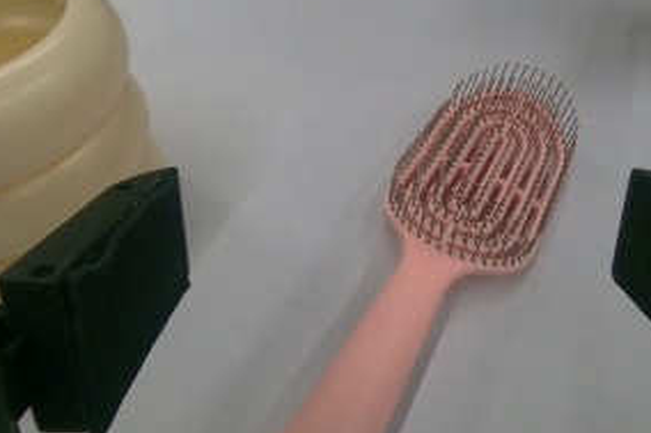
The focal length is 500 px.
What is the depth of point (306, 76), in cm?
30.1
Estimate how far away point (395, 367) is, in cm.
17.0
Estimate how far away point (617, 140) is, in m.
0.282
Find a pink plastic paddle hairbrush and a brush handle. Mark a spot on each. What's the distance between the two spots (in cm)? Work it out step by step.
Pink plastic paddle hairbrush: at (482, 168), depth ~ 24.4 cm
Brush handle: at (340, 422), depth ~ 15.2 cm
Gap in the image plane ~ 10.6 cm
Depth gap = 24.4 - 15.2 = 9.2 cm
Distance = sqrt(gap in the image plane**2 + depth gap**2) = sqrt(10.6**2 + 9.2**2) = 14.0 cm
